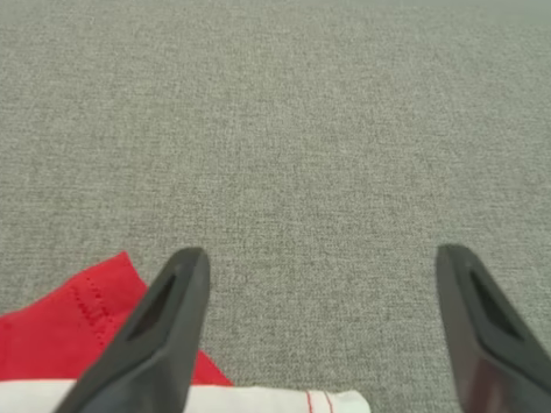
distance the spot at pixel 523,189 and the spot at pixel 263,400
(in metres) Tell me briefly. 0.155 m
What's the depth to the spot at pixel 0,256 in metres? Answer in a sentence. The depth is 0.195 m.
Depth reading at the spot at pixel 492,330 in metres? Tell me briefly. Somewhere near 0.082 m.
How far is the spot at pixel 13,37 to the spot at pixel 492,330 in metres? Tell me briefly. Roughly 0.294 m in a straight line.
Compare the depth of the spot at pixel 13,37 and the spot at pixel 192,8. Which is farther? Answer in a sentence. The spot at pixel 192,8 is deeper.
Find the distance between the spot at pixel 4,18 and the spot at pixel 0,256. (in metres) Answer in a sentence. They're about 0.181 m apart.
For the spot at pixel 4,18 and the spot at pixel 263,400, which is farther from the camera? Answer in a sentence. The spot at pixel 4,18 lies farther out.
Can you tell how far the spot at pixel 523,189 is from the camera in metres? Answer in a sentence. The spot at pixel 523,189 sits about 0.242 m away.
